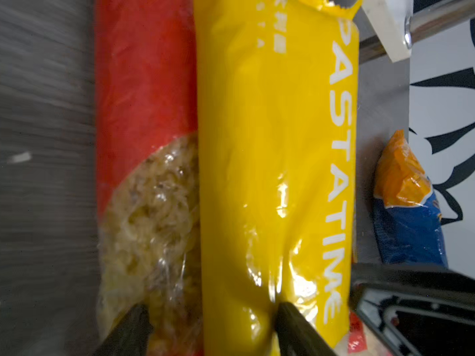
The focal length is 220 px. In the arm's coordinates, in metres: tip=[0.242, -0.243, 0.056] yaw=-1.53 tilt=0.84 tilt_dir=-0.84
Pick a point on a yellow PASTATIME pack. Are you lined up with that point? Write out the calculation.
Yellow PASTATIME pack: at (276, 50)
Spot straight below the gripper: (209, 316)
Offset right in the image ≈ 0.007 m
Offset up in the image ≈ 0.097 m
Image right, in the arm's axes = (cos(yaw), sin(yaw)) = (cos(-1.53), sin(-1.53)) = (0.041, -0.999)
Image up, in the arm's axes = (-sin(yaw), cos(yaw)) = (0.999, 0.041)
Move = offset right × image right + offset up × image up = 0.007 × (0.041, -0.999) + 0.097 × (0.999, 0.041) = (0.097, -0.003) m
New position = tip + move = (0.242, -0.243) + (0.097, -0.003) = (0.339, -0.246) m
Length of the move = √(0.097² + (-0.003)²) = 0.097 m
Lined up (within 0.02 m)? 0.097 ≥ 0.02, so no
